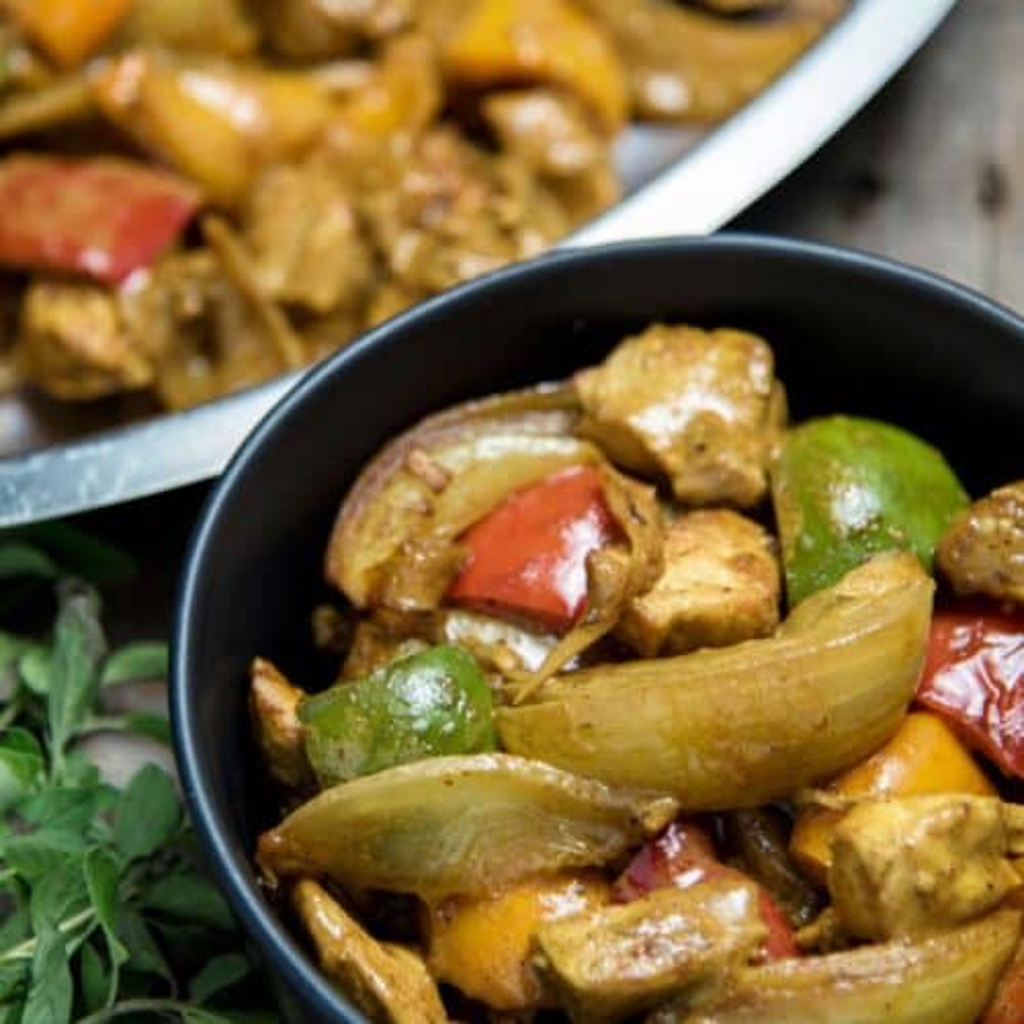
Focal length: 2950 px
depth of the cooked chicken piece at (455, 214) 59.0 cm
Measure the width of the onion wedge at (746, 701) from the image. 2.1 cm
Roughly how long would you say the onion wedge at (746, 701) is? 5.7 cm
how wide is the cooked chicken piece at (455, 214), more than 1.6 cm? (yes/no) yes
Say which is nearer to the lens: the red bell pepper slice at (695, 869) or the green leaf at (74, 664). the red bell pepper slice
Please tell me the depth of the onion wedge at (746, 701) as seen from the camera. 38.5 cm
